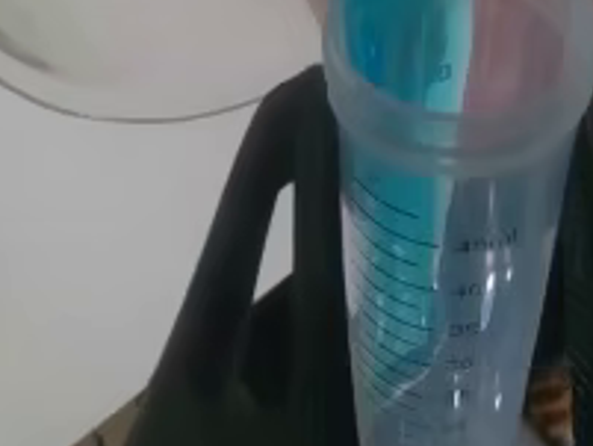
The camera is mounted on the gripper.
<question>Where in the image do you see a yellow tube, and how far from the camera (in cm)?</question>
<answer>Not visible</answer>
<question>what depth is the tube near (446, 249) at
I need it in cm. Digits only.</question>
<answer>11.8</answer>
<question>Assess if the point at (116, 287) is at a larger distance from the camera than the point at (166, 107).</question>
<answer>Yes</answer>
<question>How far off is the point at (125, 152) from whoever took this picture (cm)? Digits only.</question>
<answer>28.9</answer>
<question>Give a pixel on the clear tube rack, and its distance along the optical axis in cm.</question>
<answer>Not in the image</answer>
